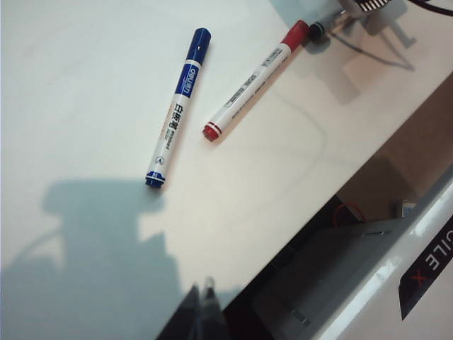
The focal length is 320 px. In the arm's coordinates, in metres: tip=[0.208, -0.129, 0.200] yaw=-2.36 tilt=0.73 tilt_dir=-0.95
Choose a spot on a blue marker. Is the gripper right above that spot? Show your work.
Blue marker: pixel (178, 109)
Where the gripper would land: (190, 260)
Error right in the image ≈ -0.017 m
Error up in the image ≈ 0.124 m
Image right, in the arm's axes = (cos(yaw), sin(yaw)) = (cos(-2.36), sin(-2.36)) = (-0.710, -0.704)
Image up, in the arm's axes = (-sin(yaw), cos(yaw)) = (0.704, -0.710)
Move = error right · image right + error up · image up = -0.017 · (-0.710, -0.704) + 0.124 · (0.704, -0.710) = (0.099, -0.076) m
Goal = tip + move = (0.208, -0.129) + (0.099, -0.076) = (0.307, -0.205) m
Length of the move = √(0.099² + (-0.076)²) = 0.125 m
Lined up (within 0.02 m)? 0.125 ≥ 0.02, so no
